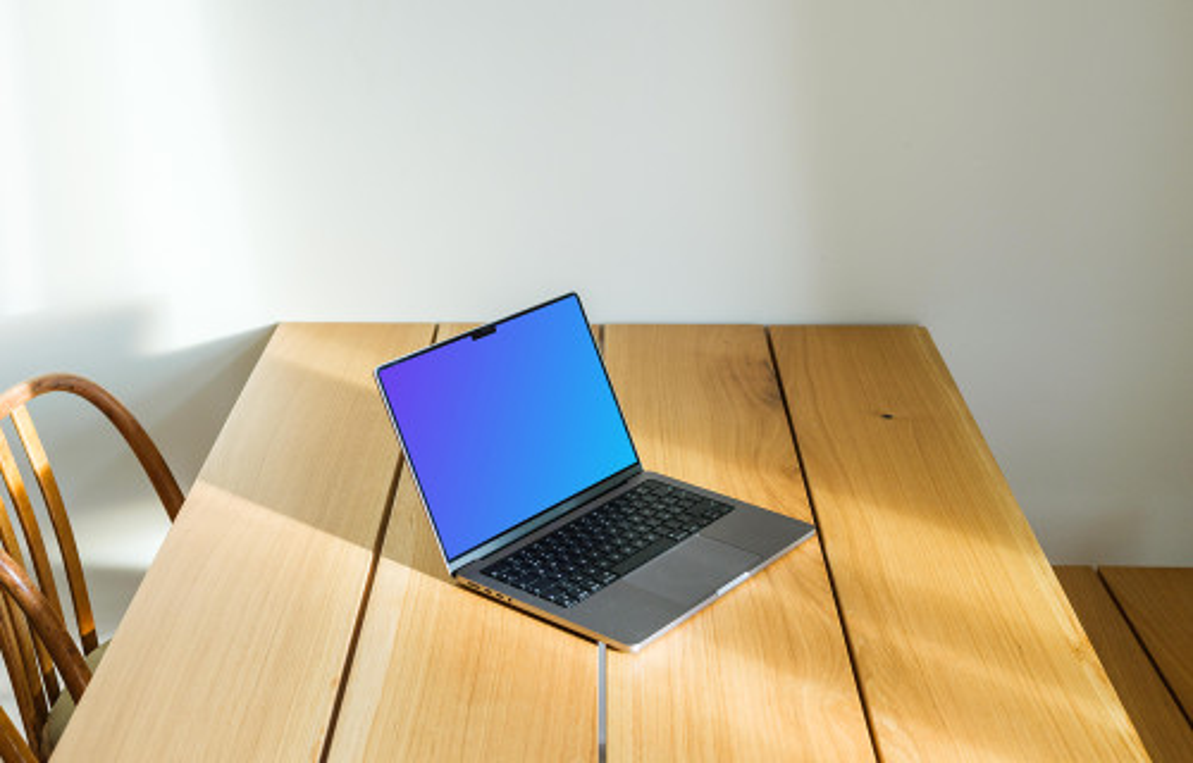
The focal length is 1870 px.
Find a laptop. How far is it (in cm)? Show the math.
Location: (561, 485)
Edge pixels: (394, 361), (714, 599)
Size in the image = √((714 − 394)² + (599 − 361)²) = 399 px
Physical size ≈ 40.5 cm
Distance from the camera = focal length × physical size ÷ size in the image = 1870 × 40.5 ÷ 399 = 189.8 cm
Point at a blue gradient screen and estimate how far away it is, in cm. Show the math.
Location: (507, 423)
Edge pixels: (421, 487), (595, 354)
Size in the image = √((595 − 421)² + (487 − 354)²) = 219 px
Physical size ≈ 22.5 cm
Distance from the camera = focal length × physical size ÷ size in the image = 1870 × 22.5 ÷ 219 = 192.1 cm
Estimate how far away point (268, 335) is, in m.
2.414
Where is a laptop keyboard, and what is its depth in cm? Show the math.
Location: (607, 542)
Edge pixels: (504, 582), (726, 504)
Size in the image = √((726 − 504)² + (582 − 504)²) = 235 px
Physical size ≈ 23.7 cm
Distance from the camera = focal length × physical size ÷ size in the image = 1870 × 23.7 ÷ 235 = 188.6 cm
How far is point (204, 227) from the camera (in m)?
2.347
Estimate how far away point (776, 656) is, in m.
1.741
